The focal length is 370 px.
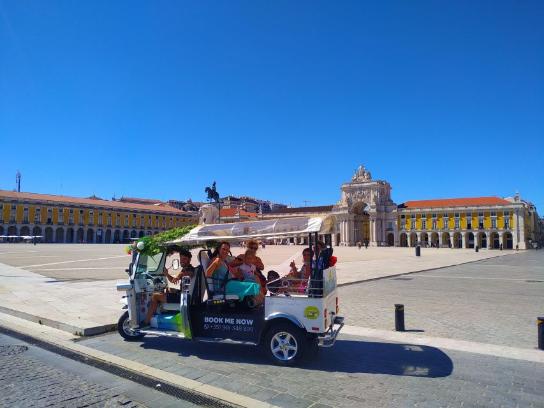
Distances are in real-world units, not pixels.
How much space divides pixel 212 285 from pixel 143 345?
6.18 feet

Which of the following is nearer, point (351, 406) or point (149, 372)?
point (351, 406)

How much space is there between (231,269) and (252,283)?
2.27ft

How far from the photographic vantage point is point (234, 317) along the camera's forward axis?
5.64m

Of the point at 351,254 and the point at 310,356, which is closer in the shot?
the point at 310,356

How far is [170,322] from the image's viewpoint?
6.22 metres

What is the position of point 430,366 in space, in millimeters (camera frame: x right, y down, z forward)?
(2305, 2355, 5328)

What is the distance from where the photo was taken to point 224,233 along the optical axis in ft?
19.7

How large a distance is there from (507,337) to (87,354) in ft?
24.6

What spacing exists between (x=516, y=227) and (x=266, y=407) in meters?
91.8

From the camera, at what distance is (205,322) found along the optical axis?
19.1 feet

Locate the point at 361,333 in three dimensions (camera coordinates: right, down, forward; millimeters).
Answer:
(1756, 2553, 7223)

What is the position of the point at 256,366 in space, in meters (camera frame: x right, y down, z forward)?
(-0.22, 2.36, 5.34)

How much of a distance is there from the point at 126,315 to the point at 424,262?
28675 millimetres

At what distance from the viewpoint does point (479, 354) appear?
231 inches

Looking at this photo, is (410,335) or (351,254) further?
(351,254)

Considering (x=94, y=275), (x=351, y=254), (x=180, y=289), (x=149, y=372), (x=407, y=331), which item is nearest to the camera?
(x=149, y=372)

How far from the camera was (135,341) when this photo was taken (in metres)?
6.71

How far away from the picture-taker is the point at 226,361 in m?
5.59

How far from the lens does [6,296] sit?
10.9m

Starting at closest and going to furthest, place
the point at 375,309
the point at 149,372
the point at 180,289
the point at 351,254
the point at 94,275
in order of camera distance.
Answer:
1. the point at 149,372
2. the point at 180,289
3. the point at 375,309
4. the point at 94,275
5. the point at 351,254

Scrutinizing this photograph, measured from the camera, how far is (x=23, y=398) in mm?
4176

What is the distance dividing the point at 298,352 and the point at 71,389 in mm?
2919
